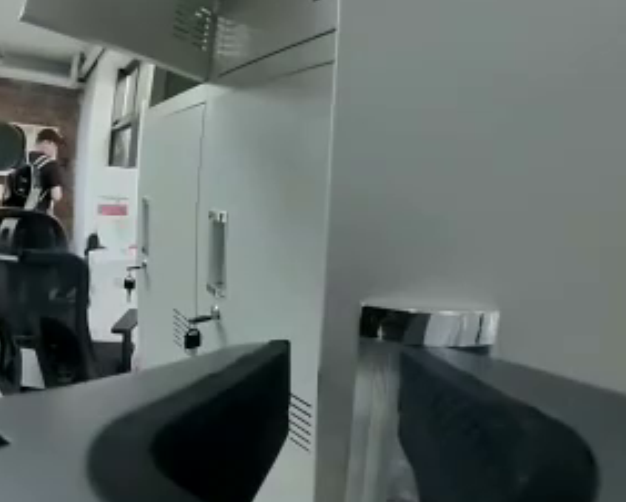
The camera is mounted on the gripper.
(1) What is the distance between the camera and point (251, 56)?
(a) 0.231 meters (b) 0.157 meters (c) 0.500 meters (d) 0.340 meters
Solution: d
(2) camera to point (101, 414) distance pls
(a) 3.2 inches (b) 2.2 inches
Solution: b
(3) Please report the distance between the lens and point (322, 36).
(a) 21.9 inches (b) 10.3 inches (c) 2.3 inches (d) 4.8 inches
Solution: b
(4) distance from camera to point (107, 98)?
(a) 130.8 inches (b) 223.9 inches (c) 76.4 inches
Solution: a
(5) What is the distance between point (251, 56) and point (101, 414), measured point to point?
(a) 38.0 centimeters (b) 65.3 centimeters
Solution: a
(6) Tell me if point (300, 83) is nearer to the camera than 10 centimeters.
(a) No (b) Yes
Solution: a
